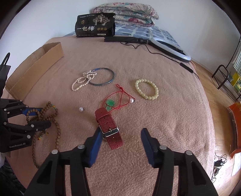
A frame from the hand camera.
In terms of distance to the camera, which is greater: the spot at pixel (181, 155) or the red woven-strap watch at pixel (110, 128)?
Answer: red woven-strap watch at pixel (110, 128)
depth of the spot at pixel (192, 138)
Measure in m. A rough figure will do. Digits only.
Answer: 0.15
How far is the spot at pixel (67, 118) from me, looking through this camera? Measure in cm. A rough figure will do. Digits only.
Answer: 16
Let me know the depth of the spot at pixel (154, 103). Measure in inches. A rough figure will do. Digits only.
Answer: 8
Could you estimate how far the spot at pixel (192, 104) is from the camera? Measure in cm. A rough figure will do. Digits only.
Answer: 20
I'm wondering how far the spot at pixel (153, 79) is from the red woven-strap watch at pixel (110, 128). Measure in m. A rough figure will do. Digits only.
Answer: 0.19
